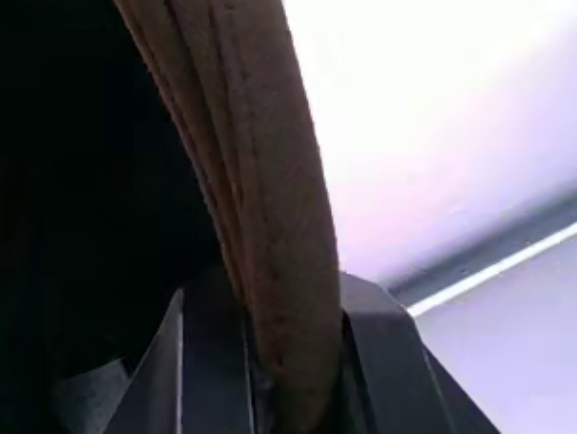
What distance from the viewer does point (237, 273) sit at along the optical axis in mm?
73

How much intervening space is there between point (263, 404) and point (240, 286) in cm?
1.2

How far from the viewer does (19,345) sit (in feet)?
0.440

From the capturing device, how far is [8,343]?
0.134 metres

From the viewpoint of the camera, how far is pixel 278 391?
69 mm

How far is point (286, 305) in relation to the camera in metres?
0.070

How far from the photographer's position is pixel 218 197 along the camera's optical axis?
72 millimetres

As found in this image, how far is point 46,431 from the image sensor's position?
133 millimetres

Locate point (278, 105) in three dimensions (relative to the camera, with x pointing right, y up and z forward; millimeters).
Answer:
(-1, 11, 73)

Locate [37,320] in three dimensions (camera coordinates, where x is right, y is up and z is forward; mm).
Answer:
(-47, -19, 135)

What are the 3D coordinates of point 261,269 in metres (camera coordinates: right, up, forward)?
(-0.003, -0.005, 0.070)

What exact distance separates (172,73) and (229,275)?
2.1 centimetres

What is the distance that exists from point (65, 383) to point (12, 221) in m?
0.032

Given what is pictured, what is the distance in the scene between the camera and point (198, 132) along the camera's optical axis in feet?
0.239

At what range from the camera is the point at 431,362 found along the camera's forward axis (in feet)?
0.233

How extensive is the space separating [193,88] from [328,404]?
1.29 inches
